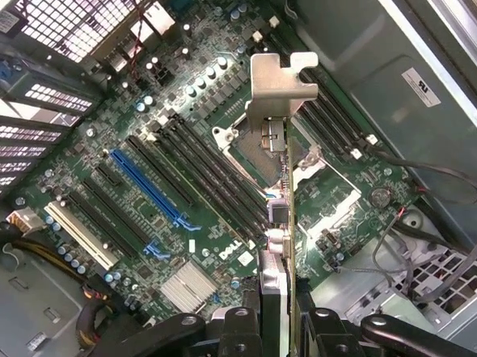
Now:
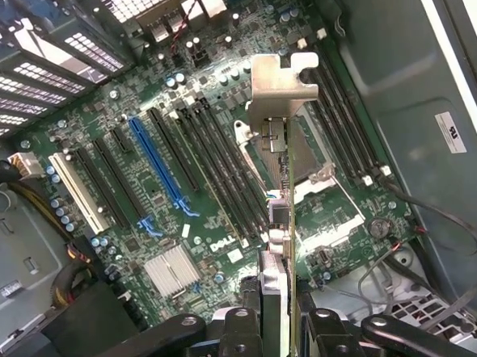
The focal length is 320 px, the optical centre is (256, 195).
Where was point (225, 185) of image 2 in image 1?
[218, 193]
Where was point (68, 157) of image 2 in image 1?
[62, 203]
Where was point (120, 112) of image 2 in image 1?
[100, 148]
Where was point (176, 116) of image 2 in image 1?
[154, 138]
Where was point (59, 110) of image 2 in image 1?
[43, 160]
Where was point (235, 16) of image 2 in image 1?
[186, 27]
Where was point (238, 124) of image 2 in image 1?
[217, 131]
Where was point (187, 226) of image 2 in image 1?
[192, 241]
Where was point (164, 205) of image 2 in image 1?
[165, 226]
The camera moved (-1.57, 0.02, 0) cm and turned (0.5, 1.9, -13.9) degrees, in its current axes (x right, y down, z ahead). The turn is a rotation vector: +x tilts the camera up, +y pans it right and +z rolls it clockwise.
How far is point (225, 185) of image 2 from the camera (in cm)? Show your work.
Same point in image 1: (218, 193)
Lens distortion: small
With the camera's turn undone = (218, 193) rotated by (-0.5, -1.9, 13.9) degrees = (209, 185)
Shift in x = 209 − 225 = -16 px
Pixels from centre = 209 − 256 = -47 px
Depth = (focal length × move right − pixels from centre × move ahead) / shift = (320 × (-1.57) − (-47) × 0) / (-16) = (-502.4 − 0) / (-16) = -502.4 / (-16) = 31.4 cm
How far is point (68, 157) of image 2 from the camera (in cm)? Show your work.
Same point in image 1: (62, 203)
Lens distortion: small
With the camera's turn undone = (62, 203) rotated by (-0.5, -1.9, 13.9) degrees = (51, 157)
Shift in x = 51 − 68 = -17 px
Pixels from centre = 51 − 256 = -205 px
Depth = (focal length × move right − pixels from centre × move ahead) / shift = (320 × (-1.57) − (-205) × 0) / (-17) = (-502.4 − 0) / (-17) = -502.4 / (-17) = 29.6 cm
